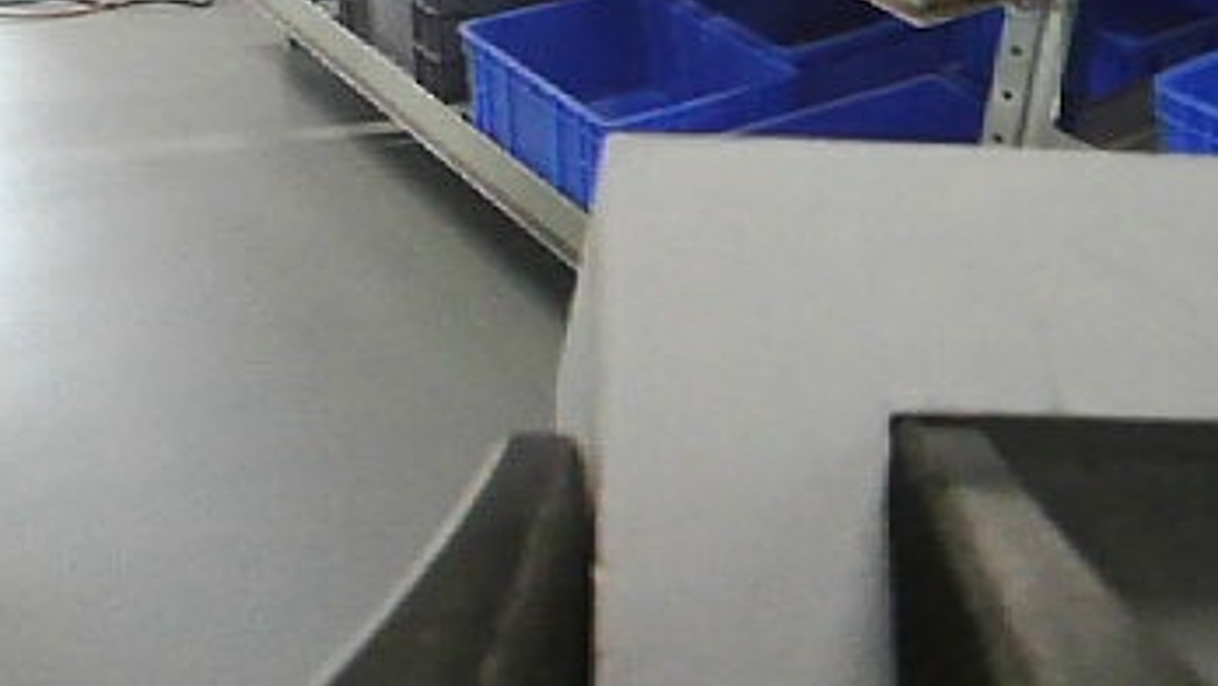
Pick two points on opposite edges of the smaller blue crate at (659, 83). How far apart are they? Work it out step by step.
Physical size ≈ 44.5 cm
Endpoints: (479, 123), (783, 57)
Size in the image = sqrt((783 - 479)^2 + (123 - 57)^2) = 311 px
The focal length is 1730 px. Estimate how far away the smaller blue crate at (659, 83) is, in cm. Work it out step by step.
Distance = focal length * physical size / size in the image = 1730 * 44.5 / 311 = 247.5 cm
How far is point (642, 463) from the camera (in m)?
0.12
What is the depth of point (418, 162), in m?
2.90
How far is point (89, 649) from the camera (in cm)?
170.7
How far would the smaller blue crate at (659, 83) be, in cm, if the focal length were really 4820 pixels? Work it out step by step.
Distance = focal length * physical size / size in the image = 4820 * 44.5 / 311 = 689.7 cm
